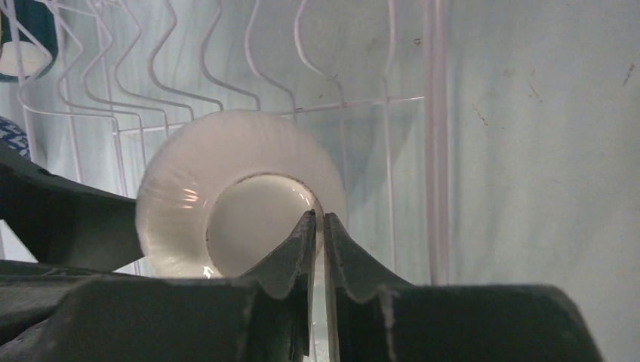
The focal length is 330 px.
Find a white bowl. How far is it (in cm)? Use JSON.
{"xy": [241, 171], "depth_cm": 14.8}
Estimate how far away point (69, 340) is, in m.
0.03
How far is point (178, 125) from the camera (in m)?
0.28
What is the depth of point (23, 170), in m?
0.16
